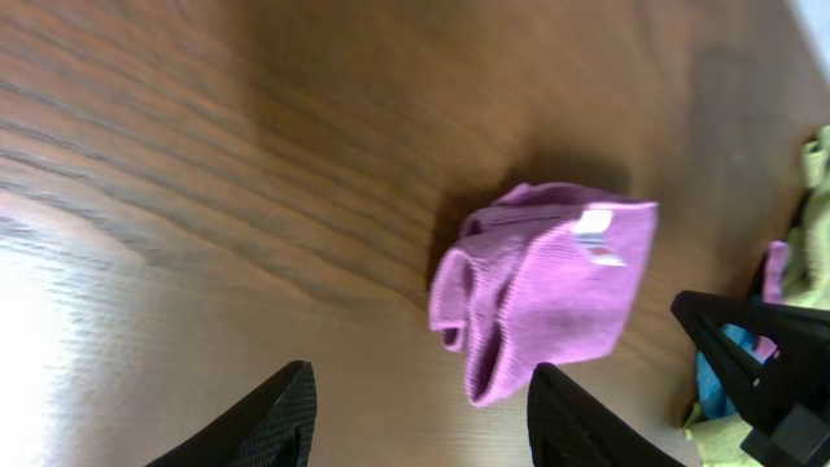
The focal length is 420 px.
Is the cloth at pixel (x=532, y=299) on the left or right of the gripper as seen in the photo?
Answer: Right.
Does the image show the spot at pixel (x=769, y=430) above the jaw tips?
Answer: No.
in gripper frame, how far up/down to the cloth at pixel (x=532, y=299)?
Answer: 6.6 cm down.
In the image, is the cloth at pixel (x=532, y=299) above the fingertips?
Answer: Yes.
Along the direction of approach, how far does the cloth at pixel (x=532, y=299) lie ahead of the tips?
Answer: 12.8 cm.
